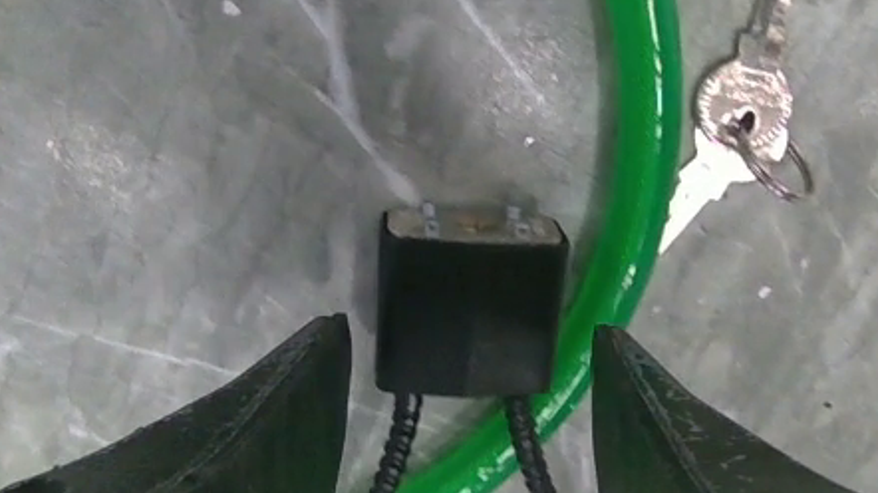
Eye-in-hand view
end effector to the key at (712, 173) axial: 4.1 cm
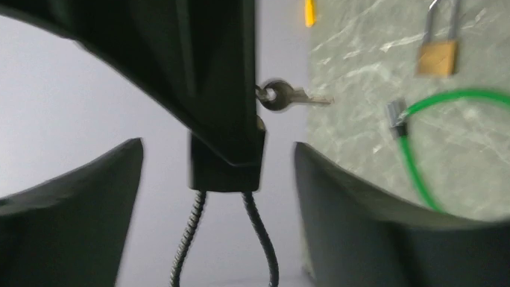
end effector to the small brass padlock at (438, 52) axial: 25.6 cm
